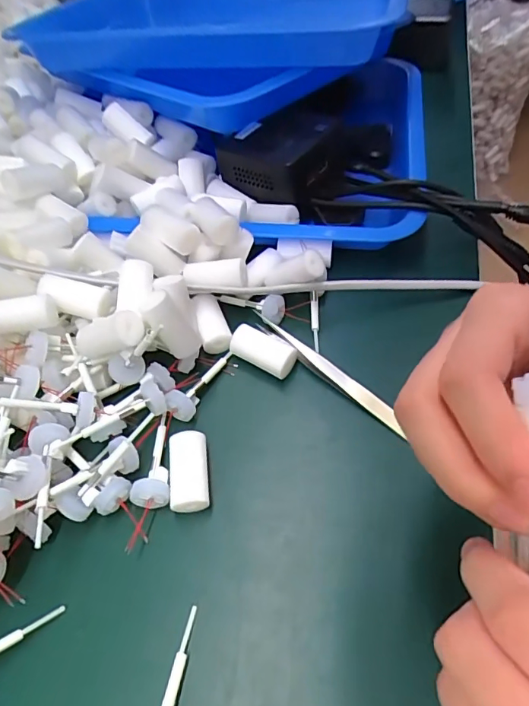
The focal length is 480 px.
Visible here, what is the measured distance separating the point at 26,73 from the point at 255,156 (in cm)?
29.5

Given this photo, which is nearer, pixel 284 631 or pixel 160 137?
pixel 284 631

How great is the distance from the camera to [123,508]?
256mm

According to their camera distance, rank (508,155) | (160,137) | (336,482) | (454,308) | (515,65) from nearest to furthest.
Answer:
(336,482)
(454,308)
(160,137)
(515,65)
(508,155)

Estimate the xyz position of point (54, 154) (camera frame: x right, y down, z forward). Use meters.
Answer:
(-0.166, -0.157, 0.376)

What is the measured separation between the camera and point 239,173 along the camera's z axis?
0.367 m

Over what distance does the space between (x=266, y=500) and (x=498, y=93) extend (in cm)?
164.4

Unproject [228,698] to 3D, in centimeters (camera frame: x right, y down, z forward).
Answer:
(-1.6, 15.4, 21.2)

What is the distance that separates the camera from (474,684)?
11.8 cm

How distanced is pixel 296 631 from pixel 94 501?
4.74 inches

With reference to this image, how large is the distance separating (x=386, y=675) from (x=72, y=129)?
1.417 ft

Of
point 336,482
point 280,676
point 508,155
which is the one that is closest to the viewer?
point 280,676

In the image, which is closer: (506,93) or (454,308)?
(454,308)

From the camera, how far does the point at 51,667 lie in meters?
0.225

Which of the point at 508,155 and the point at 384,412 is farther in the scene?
the point at 508,155

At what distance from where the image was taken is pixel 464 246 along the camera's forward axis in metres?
0.357

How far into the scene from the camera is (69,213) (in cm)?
34.4

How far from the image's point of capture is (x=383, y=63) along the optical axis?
0.455 m

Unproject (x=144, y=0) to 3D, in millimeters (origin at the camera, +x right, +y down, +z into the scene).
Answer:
(-132, -387, 522)

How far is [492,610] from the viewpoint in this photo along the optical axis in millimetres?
123

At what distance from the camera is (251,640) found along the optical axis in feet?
0.734

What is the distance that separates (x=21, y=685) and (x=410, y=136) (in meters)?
0.520

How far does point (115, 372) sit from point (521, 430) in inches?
8.66
